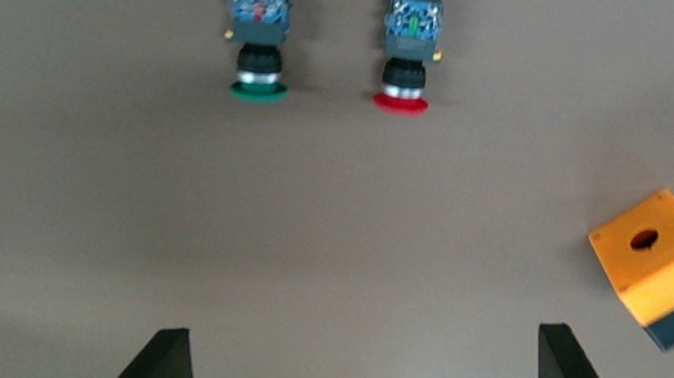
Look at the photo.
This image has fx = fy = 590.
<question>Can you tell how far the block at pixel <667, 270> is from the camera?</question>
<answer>Roughly 39.2 centimeters from the viewpoint.</answer>
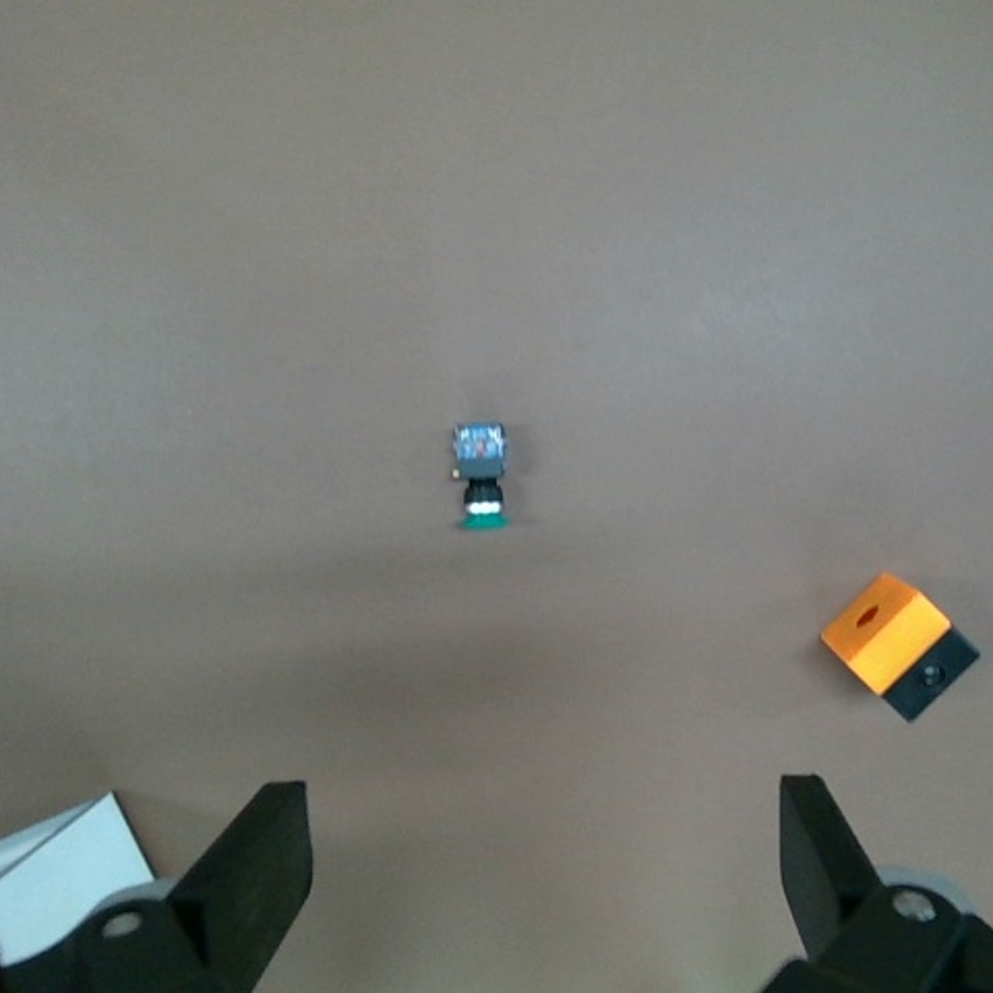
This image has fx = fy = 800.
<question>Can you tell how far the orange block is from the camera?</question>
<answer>Roughly 55.7 centimeters from the viewpoint.</answer>
